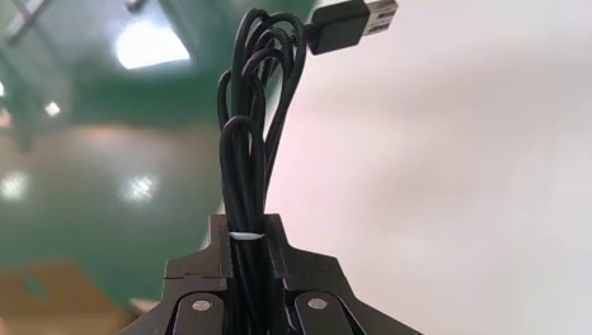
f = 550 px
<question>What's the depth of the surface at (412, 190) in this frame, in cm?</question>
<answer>Depth: 41.7 centimeters.</answer>
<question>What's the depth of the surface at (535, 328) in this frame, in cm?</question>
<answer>Depth: 32.0 centimeters.</answer>
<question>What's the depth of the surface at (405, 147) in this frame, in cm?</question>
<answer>Depth: 44.9 centimeters.</answer>
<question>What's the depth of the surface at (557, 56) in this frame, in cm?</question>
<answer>Depth: 45.3 centimeters.</answer>
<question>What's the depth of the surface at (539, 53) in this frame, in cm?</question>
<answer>Depth: 46.2 centimeters.</answer>
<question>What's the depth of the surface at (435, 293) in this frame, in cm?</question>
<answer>Depth: 35.5 centimeters.</answer>
